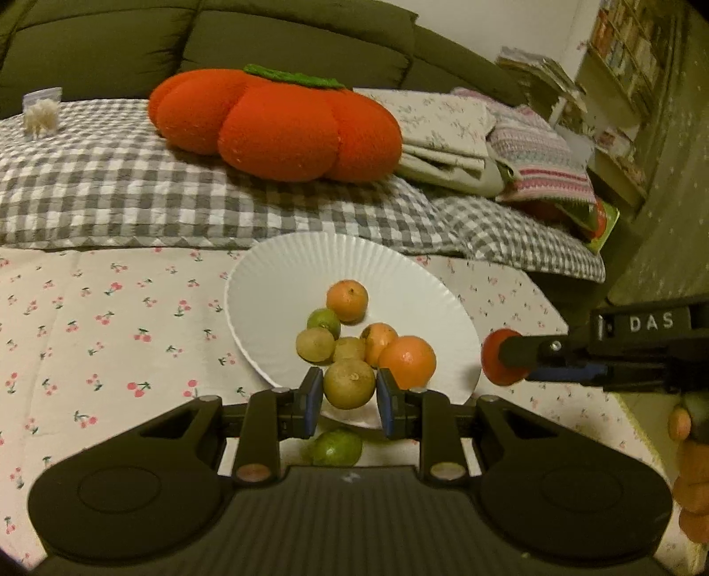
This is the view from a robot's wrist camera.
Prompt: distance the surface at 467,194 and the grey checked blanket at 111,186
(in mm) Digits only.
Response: 585

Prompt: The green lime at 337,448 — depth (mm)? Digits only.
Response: 182

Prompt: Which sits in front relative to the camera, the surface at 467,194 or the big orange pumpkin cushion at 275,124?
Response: big orange pumpkin cushion at 275,124

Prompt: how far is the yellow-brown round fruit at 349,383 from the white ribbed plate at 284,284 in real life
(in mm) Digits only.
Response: 146

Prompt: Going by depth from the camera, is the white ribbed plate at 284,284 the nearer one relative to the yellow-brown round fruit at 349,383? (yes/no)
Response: No.

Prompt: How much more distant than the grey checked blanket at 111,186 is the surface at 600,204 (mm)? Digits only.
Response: 417

